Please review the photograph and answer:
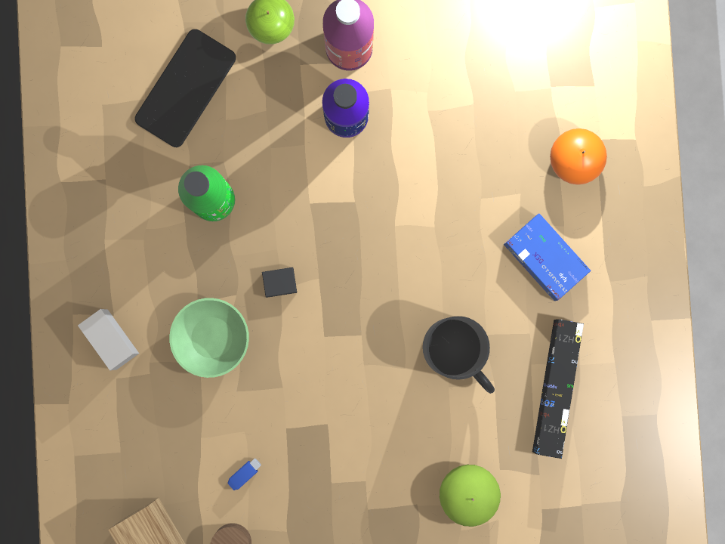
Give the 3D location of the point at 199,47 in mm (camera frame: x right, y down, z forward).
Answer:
(-227, -313, 1686)

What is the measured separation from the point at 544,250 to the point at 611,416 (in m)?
0.249

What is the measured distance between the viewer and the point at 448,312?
167.5cm

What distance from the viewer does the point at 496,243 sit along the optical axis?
1.680 meters

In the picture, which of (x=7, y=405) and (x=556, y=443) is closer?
(x=556, y=443)

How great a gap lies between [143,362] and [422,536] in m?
0.452

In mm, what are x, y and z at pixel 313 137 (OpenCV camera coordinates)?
(-69, -188, 1688)

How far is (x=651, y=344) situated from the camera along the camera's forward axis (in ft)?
5.488

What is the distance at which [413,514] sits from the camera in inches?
65.32

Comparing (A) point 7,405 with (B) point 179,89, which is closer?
(B) point 179,89

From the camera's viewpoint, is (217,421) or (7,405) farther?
(7,405)

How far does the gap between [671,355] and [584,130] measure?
0.333 metres

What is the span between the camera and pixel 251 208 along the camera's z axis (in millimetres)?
1682

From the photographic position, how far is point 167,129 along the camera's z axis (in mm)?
1680

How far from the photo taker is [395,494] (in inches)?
65.37

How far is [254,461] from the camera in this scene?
5.404 feet

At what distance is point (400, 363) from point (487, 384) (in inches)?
5.56
